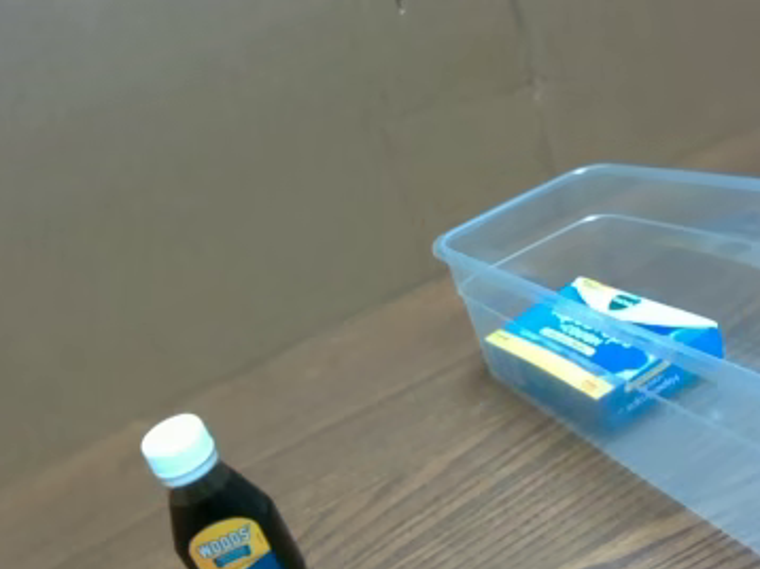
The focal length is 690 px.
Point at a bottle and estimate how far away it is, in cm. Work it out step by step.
Pixel: (238, 550)
Opposite edges: (174, 542), (263, 493)
Size in pixels = √((263 − 174)² + (542 − 493)²) = 102 px
True size ≈ 4.8 cm
Distance = focal length × true size / size in pixels = 690 × 4.8 / 102 = 32.5 cm
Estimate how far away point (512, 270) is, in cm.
44.4
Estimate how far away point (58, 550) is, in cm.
48.0
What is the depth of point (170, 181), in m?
0.546
